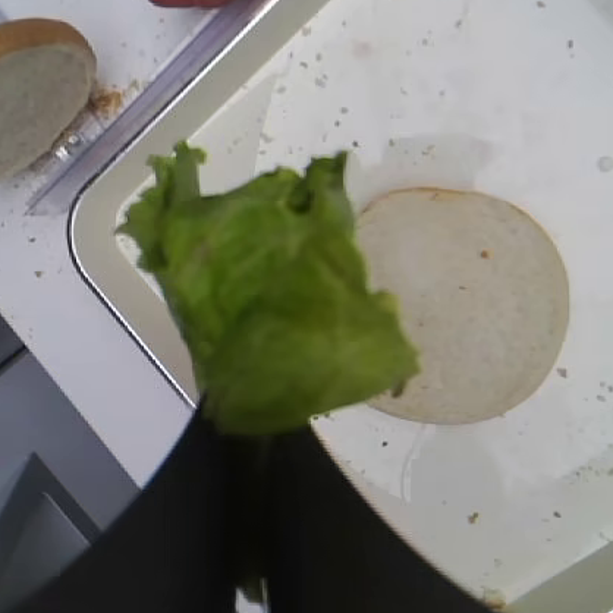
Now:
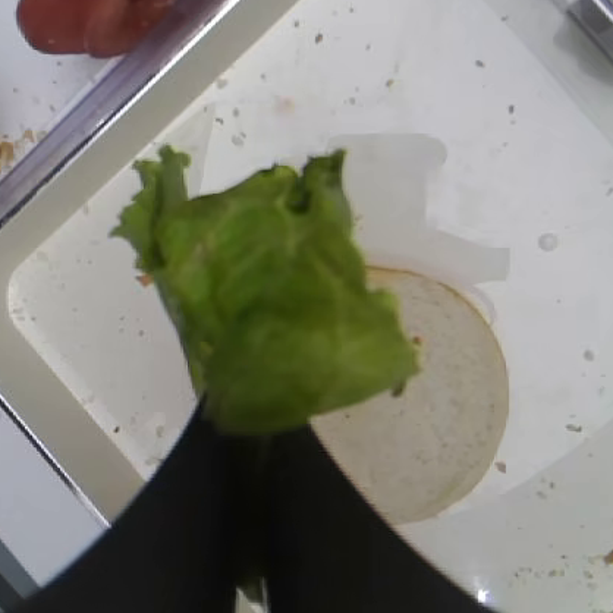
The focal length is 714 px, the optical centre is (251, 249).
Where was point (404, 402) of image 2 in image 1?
[472, 311]
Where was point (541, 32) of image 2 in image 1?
out of view
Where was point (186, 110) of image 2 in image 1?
[274, 57]
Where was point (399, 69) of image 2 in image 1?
[467, 12]
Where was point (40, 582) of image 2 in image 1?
[141, 485]
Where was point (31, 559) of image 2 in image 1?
[134, 464]
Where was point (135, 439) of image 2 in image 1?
hidden
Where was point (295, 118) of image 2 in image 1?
[372, 59]
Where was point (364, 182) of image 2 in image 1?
[435, 115]
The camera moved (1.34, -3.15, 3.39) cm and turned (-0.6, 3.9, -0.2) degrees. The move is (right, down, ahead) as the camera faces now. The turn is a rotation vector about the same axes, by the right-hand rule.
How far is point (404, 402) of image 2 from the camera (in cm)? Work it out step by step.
Same point in image 1: (472, 311)
Lens distortion: small
With the camera's turn undone = (472, 311) rotated by (0.6, -3.9, 0.2) degrees = (419, 303)
Disparity in y = 303 - 402 = -99 px
Pixels from centre = 303 - 249 = 54 px
Depth = (focal length * move down - pixels from centre * move ahead) / disparity = (714 * (-3.15) - 54 * 3.39) / (-99) = (-2249.1 - 183.06) / (-99) = -2432.16 / (-99) = 24.6 cm
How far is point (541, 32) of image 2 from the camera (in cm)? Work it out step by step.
Same point in image 1: out of view, so can't triangulate
Estimated depth: about 23.5 cm
